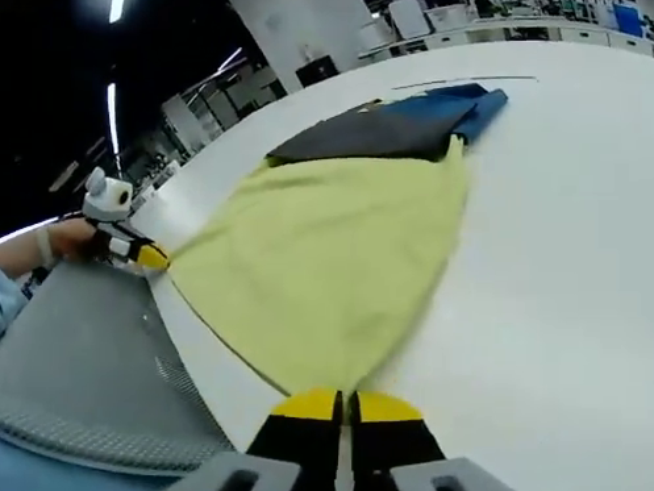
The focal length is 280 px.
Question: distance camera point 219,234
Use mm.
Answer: Around 328 millimetres.

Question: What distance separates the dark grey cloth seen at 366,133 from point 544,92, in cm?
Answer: Best guess: 25.8 centimetres.

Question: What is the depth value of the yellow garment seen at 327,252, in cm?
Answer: About 19.4 centimetres from the camera.

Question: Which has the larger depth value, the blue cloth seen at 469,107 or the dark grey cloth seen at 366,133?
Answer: I'd go with the dark grey cloth.

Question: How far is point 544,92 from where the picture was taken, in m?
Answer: It's 0.242 metres away.

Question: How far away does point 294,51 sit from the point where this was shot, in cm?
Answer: I'd estimate 252.4 centimetres.

